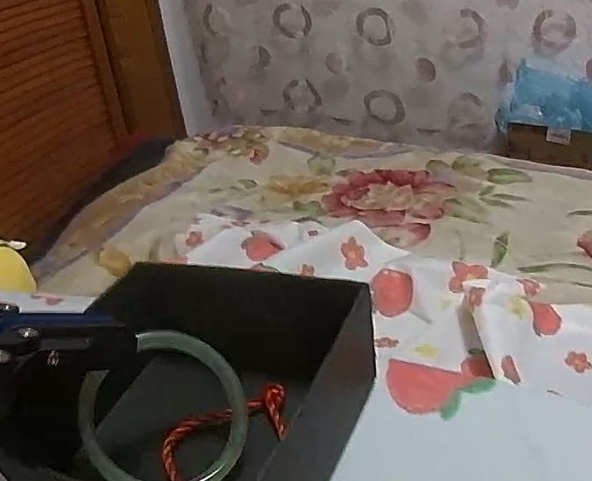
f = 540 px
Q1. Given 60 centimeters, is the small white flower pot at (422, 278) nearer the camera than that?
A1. There isn't a small white flower pot in this view.

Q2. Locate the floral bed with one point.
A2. (451, 188)

